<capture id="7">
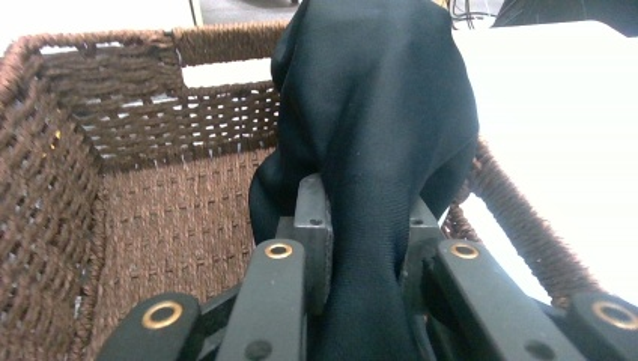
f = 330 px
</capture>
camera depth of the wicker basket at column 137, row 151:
28 cm
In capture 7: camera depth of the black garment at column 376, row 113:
9 cm
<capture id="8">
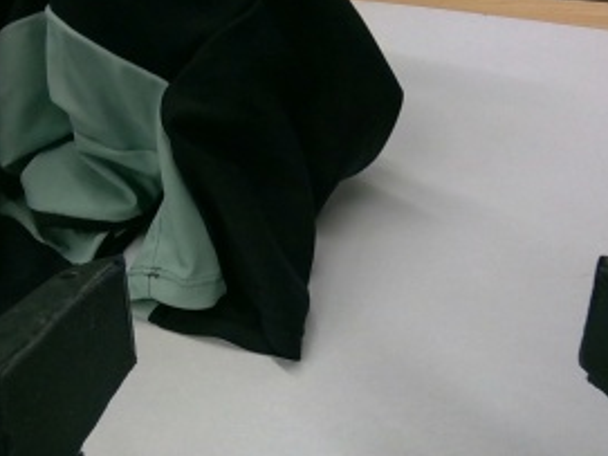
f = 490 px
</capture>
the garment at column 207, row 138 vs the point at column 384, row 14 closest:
the garment at column 207, row 138
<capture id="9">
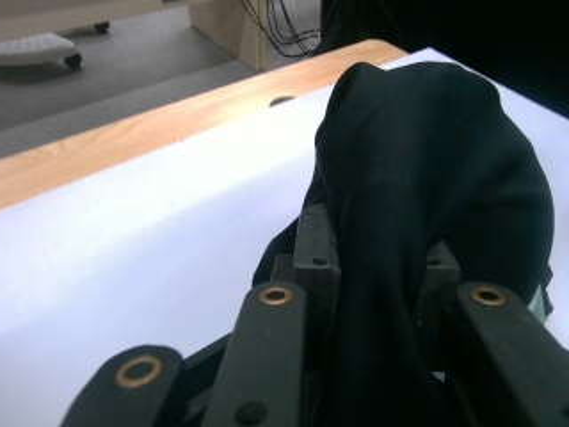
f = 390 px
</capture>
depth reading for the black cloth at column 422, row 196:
9 cm
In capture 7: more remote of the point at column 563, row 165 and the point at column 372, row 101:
the point at column 563, row 165
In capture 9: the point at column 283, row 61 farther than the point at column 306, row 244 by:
161 cm
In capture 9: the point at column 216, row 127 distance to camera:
44 cm
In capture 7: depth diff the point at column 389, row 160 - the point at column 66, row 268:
-12 cm
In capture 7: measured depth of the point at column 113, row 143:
27 cm
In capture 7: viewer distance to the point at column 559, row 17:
117 cm
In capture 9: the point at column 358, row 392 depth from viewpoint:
7 cm
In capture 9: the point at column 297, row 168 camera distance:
37 cm
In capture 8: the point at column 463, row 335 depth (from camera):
19 cm
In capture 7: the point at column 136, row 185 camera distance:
28 cm
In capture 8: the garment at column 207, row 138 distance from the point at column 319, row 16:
7 cm
